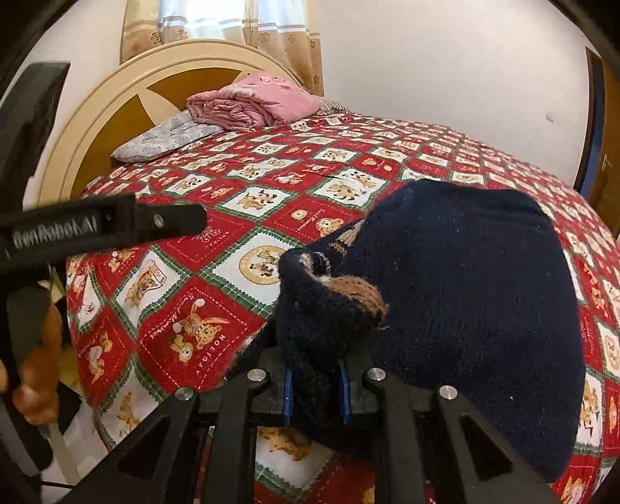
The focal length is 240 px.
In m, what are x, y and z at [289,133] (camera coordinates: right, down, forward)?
(-0.076, -0.434, 0.689)

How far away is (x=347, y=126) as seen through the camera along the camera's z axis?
79.8cm

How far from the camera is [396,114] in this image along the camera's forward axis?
1.594 metres

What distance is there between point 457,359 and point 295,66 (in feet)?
6.258

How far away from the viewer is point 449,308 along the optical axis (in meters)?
0.107

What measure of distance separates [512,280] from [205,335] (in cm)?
21.7

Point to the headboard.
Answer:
(128,101)

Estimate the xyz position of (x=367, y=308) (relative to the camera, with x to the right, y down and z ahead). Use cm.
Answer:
(2.0, 1.5, 8.4)

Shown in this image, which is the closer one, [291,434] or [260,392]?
[260,392]

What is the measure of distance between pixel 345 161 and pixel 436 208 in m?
0.324

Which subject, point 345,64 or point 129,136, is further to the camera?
point 345,64

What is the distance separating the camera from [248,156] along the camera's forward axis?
51.5 cm

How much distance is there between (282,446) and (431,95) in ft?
7.193

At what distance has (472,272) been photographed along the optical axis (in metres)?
0.121

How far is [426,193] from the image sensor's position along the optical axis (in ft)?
0.643

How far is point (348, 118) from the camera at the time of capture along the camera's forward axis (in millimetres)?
933

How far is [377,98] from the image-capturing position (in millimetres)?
1569

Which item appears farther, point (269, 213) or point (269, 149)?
point (269, 149)
